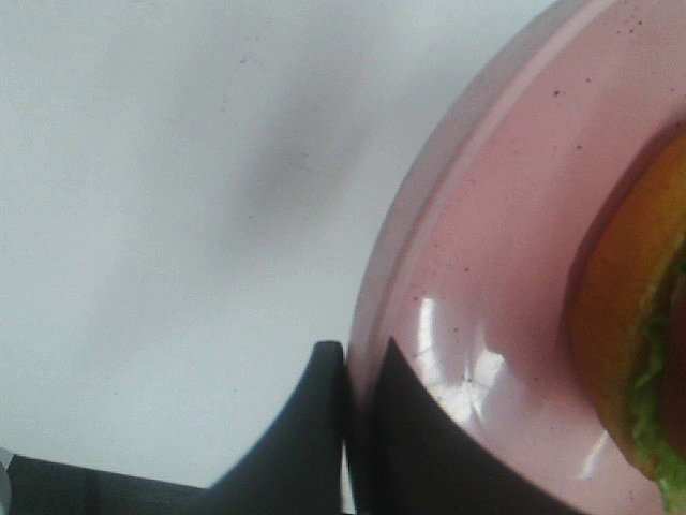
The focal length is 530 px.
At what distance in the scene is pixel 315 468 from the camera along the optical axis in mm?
70

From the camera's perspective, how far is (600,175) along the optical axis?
13.1cm

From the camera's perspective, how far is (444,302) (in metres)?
0.125

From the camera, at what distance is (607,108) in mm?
124

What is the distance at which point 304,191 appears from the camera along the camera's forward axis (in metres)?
0.252

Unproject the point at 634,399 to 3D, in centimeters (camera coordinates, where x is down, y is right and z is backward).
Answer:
(3.9, 7.1, -13.2)

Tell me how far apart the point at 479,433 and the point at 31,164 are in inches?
7.17

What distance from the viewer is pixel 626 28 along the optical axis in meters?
0.118

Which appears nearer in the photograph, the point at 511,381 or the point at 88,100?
the point at 511,381

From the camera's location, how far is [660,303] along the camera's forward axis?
12.7 cm

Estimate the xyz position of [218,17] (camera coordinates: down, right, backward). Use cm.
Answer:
(-8.9, -5.1, -21.8)

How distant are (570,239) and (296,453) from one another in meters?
0.092

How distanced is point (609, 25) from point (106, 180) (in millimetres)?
182

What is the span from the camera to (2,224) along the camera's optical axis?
0.667 ft

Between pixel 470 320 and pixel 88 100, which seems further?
pixel 88 100

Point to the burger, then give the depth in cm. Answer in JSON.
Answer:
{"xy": [632, 322], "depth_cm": 12.8}

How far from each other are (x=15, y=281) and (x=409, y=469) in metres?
0.195

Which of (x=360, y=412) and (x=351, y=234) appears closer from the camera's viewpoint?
(x=360, y=412)
